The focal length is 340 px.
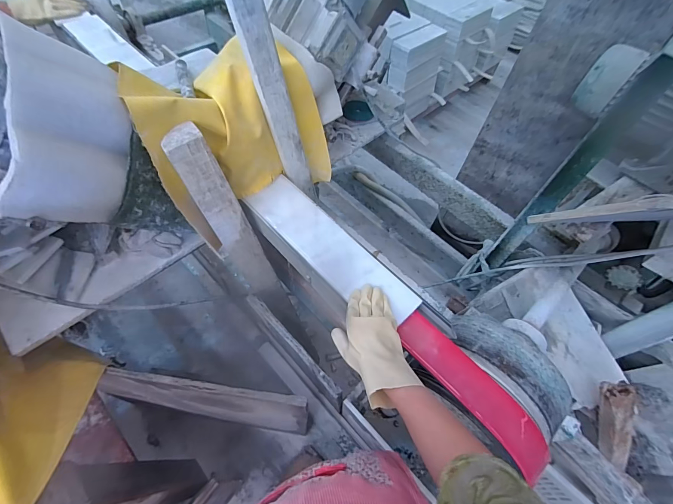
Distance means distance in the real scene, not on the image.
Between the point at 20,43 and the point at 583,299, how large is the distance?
48.63 inches

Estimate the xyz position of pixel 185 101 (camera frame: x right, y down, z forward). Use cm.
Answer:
(-24.7, -24.5, 55.1)

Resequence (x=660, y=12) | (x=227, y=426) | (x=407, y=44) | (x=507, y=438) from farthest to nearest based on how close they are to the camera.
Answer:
(x=407, y=44), (x=227, y=426), (x=660, y=12), (x=507, y=438)

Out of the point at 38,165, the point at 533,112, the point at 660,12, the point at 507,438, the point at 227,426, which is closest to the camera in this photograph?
the point at 38,165

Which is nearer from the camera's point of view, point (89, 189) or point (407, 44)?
point (89, 189)

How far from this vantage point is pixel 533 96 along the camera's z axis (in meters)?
1.01

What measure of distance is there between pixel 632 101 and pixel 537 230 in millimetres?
514

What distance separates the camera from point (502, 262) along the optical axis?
101.8 centimetres

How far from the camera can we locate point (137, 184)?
0.54m

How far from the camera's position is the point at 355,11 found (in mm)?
688

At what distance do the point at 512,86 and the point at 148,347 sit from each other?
154.0cm

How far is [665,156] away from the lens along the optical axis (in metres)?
0.74

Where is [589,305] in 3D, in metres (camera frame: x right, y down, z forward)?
(0.682, 0.144, 0.908)

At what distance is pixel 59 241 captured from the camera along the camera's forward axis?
25.76 inches

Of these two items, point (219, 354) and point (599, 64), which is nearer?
point (599, 64)

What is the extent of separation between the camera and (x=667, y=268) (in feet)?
2.31

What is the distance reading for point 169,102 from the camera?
0.54 metres

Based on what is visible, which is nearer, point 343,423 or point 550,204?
point 550,204

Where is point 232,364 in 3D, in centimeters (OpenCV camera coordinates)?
(-39.5, 42.9, 128.3)

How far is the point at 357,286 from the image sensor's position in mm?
610

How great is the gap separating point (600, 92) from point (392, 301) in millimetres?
722

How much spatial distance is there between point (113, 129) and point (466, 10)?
1.93 metres

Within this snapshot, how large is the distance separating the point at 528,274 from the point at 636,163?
0.35 metres
